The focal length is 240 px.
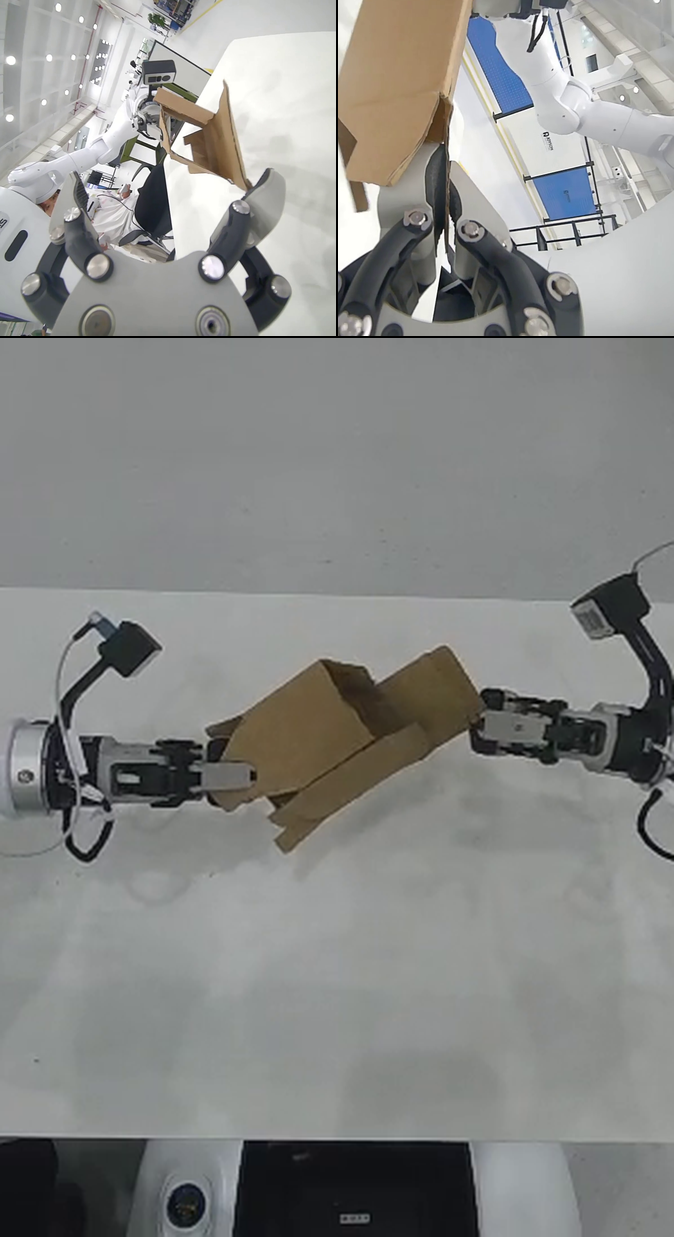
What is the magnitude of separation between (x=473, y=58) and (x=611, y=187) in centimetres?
375.6

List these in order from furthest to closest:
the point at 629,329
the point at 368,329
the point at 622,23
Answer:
the point at 622,23 > the point at 629,329 > the point at 368,329

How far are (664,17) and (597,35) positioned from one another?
1.250m

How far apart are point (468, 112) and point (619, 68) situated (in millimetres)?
3981

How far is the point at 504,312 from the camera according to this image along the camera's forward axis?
0.064m

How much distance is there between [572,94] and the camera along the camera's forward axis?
1.777 feet

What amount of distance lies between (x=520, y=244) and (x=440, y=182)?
115.51 inches

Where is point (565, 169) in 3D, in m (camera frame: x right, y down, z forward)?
(0.985, 0.029, 4.416)

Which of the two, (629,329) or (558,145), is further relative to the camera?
(558,145)

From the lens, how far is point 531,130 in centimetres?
399.2

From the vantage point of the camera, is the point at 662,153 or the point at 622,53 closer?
the point at 662,153

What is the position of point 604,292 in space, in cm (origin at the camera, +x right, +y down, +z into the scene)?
(16.5, 21.1, 44.6)

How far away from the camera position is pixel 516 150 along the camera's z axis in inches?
164.85

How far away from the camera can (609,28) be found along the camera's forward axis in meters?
5.705

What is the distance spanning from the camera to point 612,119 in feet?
1.846

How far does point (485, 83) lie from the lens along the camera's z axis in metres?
3.341

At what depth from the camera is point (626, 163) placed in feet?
18.009

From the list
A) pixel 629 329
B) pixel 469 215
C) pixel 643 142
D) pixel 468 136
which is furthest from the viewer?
pixel 468 136

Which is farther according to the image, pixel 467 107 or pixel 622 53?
pixel 622 53

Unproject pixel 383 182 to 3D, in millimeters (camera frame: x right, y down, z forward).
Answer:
(-51, 6, 93)

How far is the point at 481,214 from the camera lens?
9.8 cm

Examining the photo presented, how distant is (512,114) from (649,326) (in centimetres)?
349.6

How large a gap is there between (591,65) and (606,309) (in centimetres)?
602.6
